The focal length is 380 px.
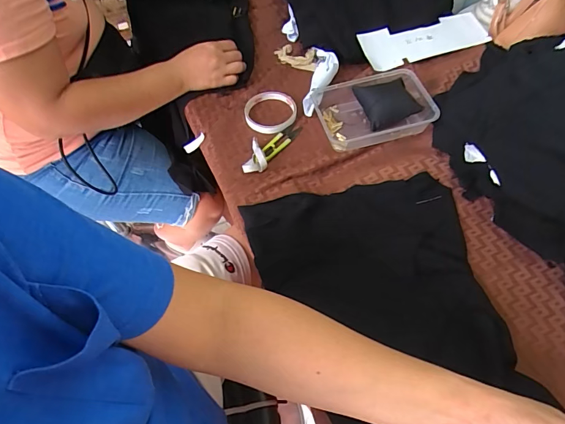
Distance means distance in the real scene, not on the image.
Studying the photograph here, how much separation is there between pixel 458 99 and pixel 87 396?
59.0 centimetres

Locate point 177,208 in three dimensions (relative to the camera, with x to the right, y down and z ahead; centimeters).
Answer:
(-22.2, -0.8, 79.7)

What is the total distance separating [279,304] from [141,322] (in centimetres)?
12.1

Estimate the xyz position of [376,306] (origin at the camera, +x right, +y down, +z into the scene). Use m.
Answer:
(0.116, 0.116, 0.460)

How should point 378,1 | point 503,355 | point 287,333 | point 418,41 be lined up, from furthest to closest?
point 378,1
point 418,41
point 503,355
point 287,333

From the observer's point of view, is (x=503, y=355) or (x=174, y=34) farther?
(x=174, y=34)

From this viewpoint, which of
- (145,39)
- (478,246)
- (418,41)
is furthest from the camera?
(145,39)

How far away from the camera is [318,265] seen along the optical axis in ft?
1.591

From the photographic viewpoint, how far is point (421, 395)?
0.306m

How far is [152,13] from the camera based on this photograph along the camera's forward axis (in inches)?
32.09

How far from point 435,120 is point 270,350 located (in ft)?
1.425

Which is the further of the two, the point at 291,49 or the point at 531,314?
the point at 291,49

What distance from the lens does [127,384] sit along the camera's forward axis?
287 mm

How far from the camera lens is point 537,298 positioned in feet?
1.545

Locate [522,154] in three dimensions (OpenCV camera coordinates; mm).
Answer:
(290, -69, 454)

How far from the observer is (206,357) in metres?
0.322

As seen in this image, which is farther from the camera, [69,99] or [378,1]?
[378,1]

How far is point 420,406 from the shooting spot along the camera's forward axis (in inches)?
11.97

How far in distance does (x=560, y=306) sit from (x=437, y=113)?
0.998ft

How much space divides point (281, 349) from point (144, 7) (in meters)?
0.795

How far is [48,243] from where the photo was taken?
23.8cm

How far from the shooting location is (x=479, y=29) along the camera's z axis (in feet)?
2.271

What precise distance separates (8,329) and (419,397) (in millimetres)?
297
